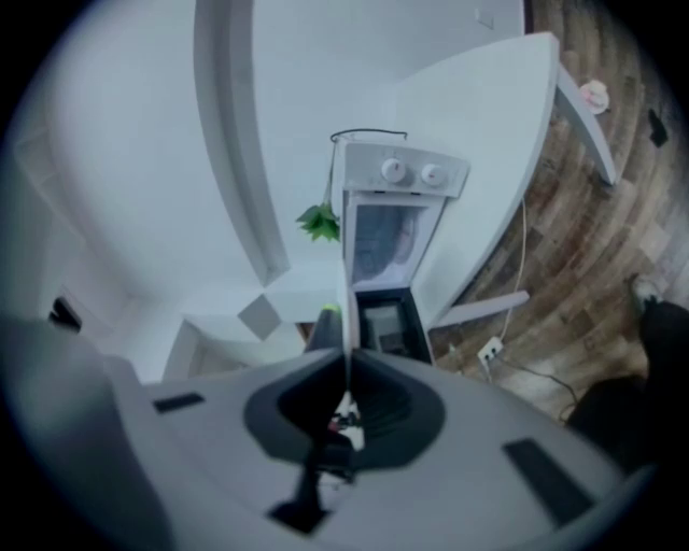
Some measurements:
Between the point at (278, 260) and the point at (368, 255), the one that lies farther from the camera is the point at (278, 260).
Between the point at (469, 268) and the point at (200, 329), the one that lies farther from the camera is the point at (200, 329).
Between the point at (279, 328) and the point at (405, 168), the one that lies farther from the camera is the point at (279, 328).
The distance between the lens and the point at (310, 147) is 0.562 meters.
